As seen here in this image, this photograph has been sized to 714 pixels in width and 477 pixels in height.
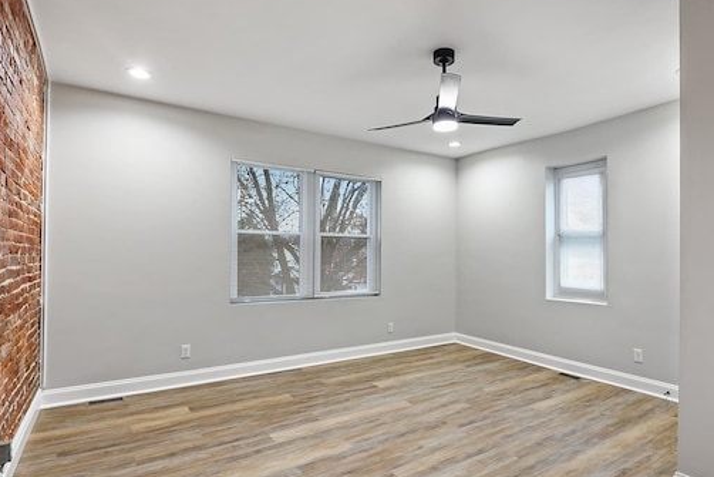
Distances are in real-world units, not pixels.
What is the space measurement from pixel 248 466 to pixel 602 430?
2416mm

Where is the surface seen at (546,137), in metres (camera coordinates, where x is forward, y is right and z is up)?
(4.84, 2.13, 1.13)

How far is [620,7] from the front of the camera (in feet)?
7.81

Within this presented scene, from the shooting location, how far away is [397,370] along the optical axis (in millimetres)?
4623

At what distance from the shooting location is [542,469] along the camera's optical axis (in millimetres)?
2457

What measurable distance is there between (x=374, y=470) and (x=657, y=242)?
3.18 metres

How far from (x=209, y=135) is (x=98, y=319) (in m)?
1.92

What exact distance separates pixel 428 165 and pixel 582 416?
3.60m

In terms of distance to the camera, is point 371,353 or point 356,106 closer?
point 356,106

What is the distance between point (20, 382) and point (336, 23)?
293 cm

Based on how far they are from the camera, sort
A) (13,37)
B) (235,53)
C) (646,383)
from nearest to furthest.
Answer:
(13,37)
(235,53)
(646,383)

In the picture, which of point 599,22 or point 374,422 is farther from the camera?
point 374,422

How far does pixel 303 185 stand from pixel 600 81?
3.07m

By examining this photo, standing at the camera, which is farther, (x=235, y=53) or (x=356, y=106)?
(x=356, y=106)

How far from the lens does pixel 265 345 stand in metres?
4.66

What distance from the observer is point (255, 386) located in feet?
13.7

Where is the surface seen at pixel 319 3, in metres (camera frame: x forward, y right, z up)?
(2.52, -0.19, 1.28)

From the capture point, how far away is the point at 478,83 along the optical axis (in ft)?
11.5

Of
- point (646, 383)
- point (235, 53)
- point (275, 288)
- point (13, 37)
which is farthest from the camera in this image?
point (275, 288)

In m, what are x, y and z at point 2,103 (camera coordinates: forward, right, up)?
(2.32, -1.69, 0.64)

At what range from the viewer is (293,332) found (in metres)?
4.83

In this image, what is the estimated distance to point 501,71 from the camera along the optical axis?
10.7 ft

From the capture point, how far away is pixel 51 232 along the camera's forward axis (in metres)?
3.82
